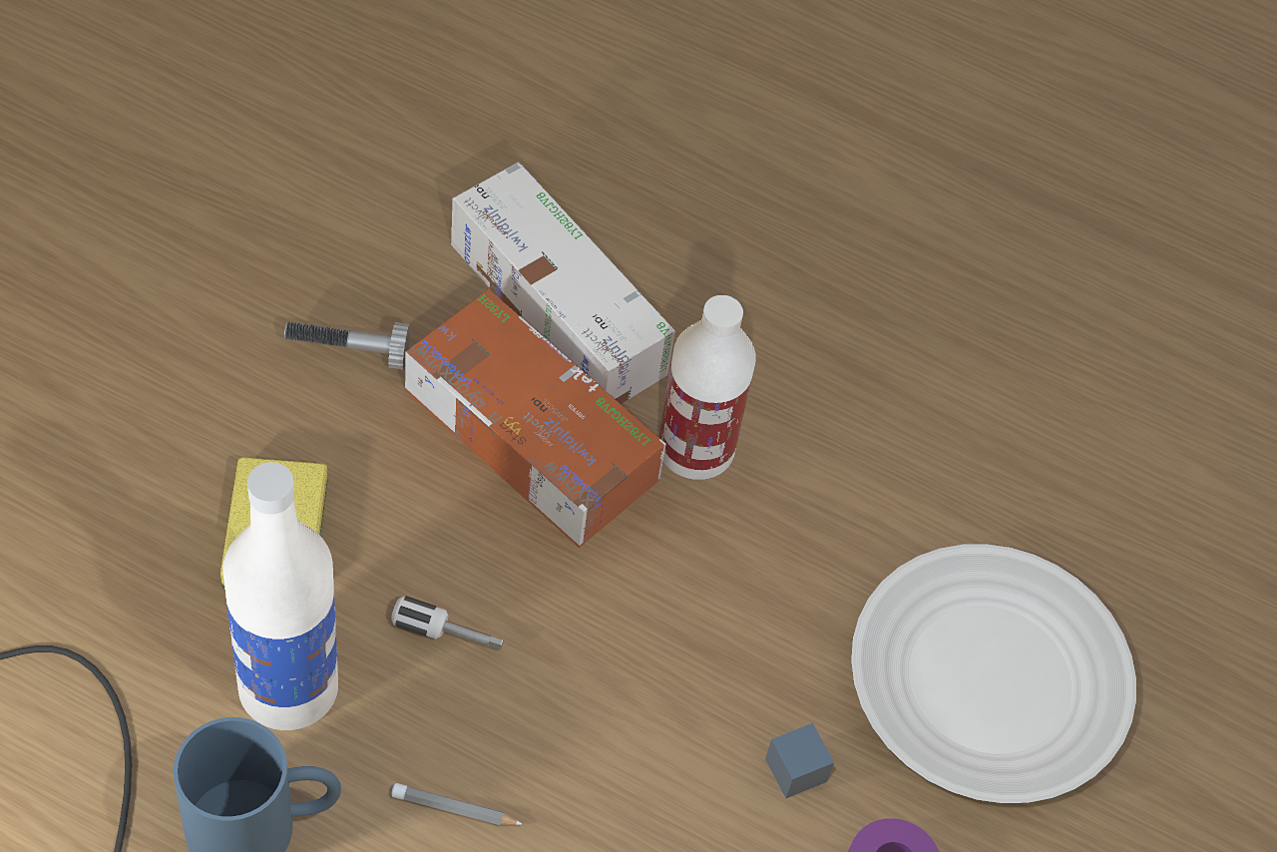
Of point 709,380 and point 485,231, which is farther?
point 485,231

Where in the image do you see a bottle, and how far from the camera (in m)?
(281, 609), 1.628 m

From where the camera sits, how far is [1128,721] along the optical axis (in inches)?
71.98

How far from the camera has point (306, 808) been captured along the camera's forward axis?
5.651 ft

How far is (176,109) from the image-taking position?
2.098 metres

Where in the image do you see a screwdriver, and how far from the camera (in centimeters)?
[435,623], 181.9 centimeters

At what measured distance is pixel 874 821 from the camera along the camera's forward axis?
5.796 ft

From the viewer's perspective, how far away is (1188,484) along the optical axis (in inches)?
77.78

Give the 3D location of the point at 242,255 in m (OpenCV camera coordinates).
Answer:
(-0.338, -0.145, 2.019)

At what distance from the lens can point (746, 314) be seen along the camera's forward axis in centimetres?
203.1

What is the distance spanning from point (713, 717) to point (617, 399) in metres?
0.292

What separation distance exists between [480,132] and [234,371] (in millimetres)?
331

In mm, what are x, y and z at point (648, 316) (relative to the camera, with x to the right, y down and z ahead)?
(9, -90, 1938)

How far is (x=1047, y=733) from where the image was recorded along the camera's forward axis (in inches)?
72.24

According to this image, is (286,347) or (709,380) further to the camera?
(286,347)

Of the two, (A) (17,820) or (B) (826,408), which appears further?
(B) (826,408)

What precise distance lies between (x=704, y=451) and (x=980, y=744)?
318 mm

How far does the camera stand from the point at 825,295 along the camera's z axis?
204.9 cm

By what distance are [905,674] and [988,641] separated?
7.6 centimetres
